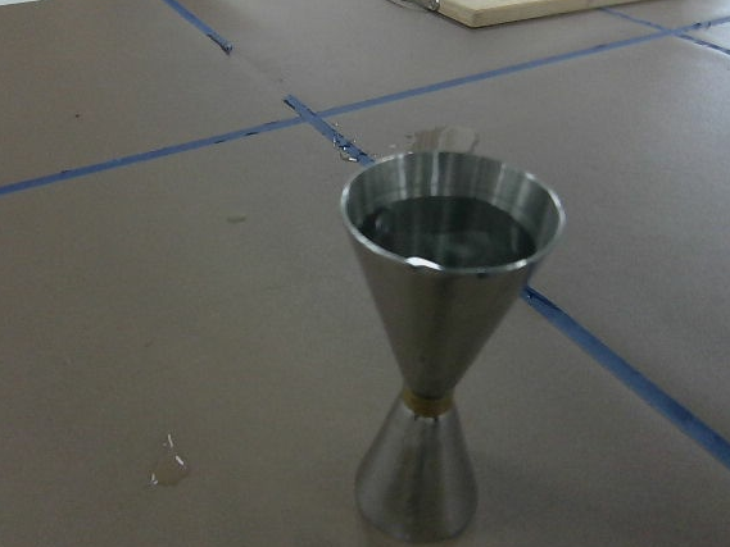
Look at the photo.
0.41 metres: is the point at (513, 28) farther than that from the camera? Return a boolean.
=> true
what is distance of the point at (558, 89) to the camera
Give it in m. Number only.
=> 0.478
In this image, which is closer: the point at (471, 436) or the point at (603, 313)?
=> point at (471, 436)
